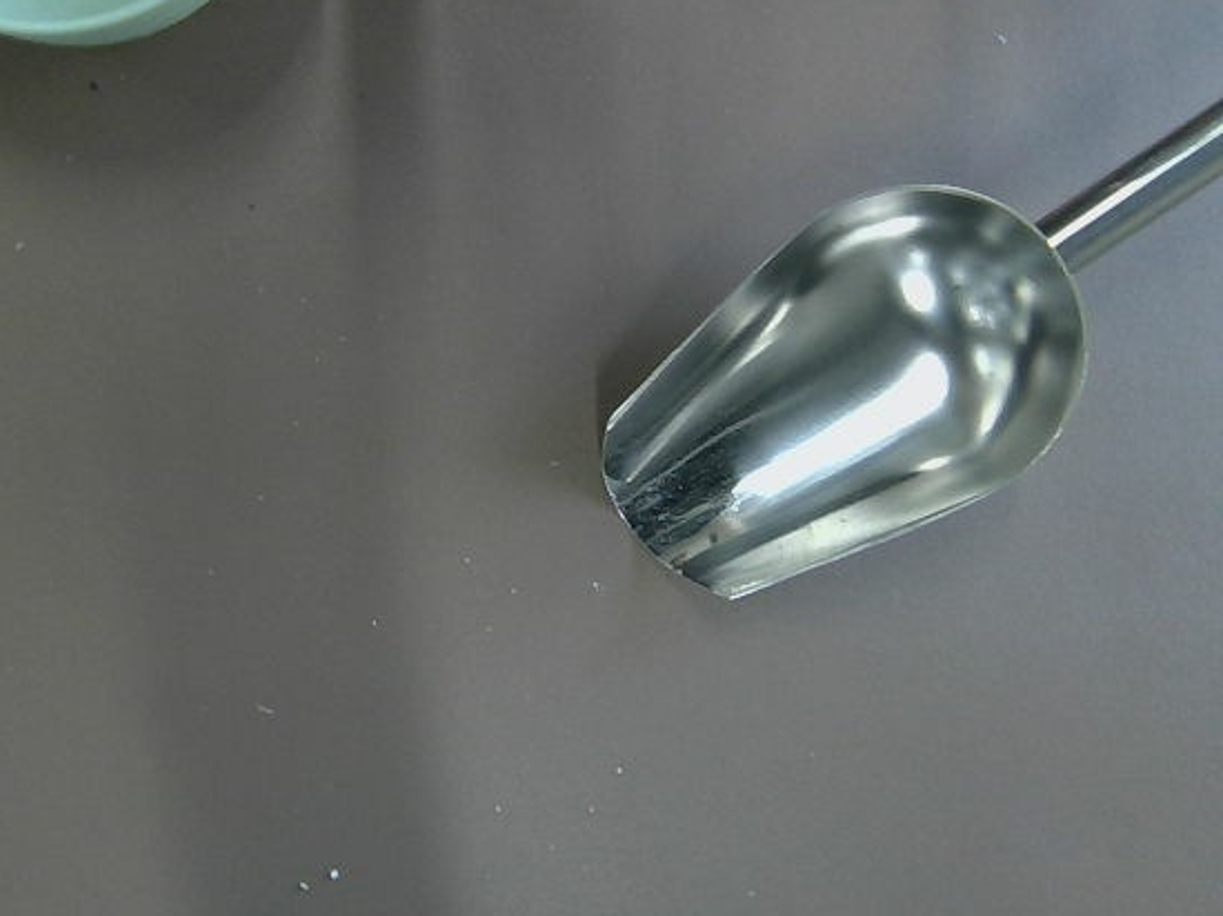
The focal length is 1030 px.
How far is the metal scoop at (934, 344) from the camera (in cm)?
31.5
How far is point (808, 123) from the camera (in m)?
0.34
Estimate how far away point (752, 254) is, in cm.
34.3
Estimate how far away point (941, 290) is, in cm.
31.2
